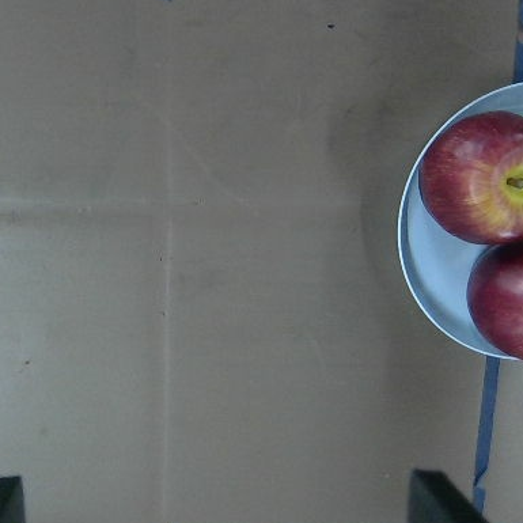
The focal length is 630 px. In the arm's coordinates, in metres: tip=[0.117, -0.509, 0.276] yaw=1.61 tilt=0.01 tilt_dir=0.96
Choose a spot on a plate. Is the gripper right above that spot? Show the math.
Plate: pixel (436, 260)
Where the gripper would land: (181, 306)
Offset right in the image: about 0.171 m
Offset up in the image: about 0.029 m
Image right, in the arm's axes = (cos(yaw), sin(yaw)) = (cos(1.61), sin(1.61)) = (-0.039, 0.999)
Image up, in the arm's axes = (-sin(yaw), cos(yaw)) = (-0.999, -0.039)
Move = offset right * image right + offset up * image up = 0.171 * (-0.039, 0.999) + 0.029 * (-0.999, -0.039) = (-0.036, 0.170) m
New position = tip + move = (0.117, -0.509) + (-0.036, 0.170) = (0.081, -0.339) m
Length of the move = sqrt((-0.036)^2 + 0.170^2) = 0.174 m
Lined up (within 0.02 m)? 0.174 >= 0.02, so no
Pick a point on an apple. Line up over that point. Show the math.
Apple: pixel (493, 173)
Where the gripper would land: (181, 306)
Offset right in the image: about 0.174 m
Offset up in the image: about 0.084 m
Image right, in the arm's axes = (cos(yaw), sin(yaw)) = (cos(1.61), sin(1.61)) = (-0.039, 0.999)
Image up, in the arm's axes = (-sin(yaw), cos(yaw)) = (-0.999, -0.039)
Move = offset right * image right + offset up * image up = 0.174 * (-0.039, 0.999) + 0.084 * (-0.999, -0.039) = (-0.091, 0.171) m
New position = tip + move = (0.117, -0.509) + (-0.091, 0.171) = (0.026, -0.338) m
Length of the move = sqrt((-0.091)^2 + 0.171^2) = 0.194 m
Lined up already (within 0.02 m)? 0.194 >= 0.02, so no
